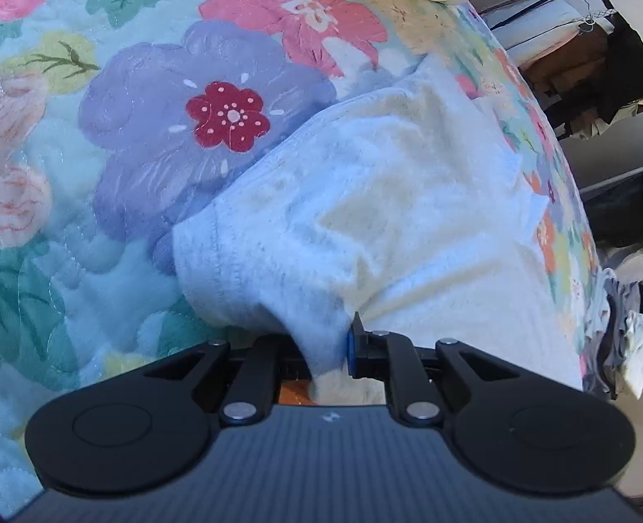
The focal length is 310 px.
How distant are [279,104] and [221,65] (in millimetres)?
46

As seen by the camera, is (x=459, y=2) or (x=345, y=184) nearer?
(x=345, y=184)

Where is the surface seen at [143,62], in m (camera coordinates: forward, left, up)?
(0.129, 0.103, 0.111)

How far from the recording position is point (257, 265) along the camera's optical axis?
0.110 m

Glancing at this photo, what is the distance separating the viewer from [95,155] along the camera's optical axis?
0.113 m

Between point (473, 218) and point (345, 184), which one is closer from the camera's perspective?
point (345, 184)

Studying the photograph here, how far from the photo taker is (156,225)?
0.419 ft

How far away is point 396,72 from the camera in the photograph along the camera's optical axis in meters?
0.242

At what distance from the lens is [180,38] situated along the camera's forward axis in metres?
0.143

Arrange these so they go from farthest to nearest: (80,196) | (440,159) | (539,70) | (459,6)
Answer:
(539,70) → (459,6) → (440,159) → (80,196)

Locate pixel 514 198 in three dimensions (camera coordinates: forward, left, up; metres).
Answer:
(0.308, -0.225, 0.071)

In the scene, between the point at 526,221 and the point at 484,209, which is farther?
the point at 526,221

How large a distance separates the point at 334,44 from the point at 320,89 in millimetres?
59

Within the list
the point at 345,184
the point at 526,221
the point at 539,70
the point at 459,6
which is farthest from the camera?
the point at 539,70

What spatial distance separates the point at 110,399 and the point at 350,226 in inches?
5.04

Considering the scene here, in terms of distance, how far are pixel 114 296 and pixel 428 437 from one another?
12.6cm

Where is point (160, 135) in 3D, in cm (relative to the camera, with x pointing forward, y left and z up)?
(13.3, 8.2, 6.2)

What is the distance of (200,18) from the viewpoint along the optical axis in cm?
15.1

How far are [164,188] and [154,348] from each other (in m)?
0.073

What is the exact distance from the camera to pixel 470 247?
22.1 centimetres

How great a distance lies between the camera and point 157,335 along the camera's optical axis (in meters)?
0.120

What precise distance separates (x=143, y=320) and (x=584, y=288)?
847 millimetres

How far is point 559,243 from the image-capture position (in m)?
0.449
